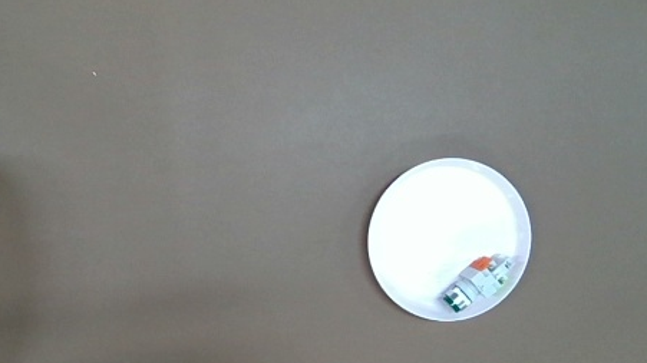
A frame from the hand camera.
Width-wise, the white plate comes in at 18 centimetres.
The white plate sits 64 centimetres from the camera.
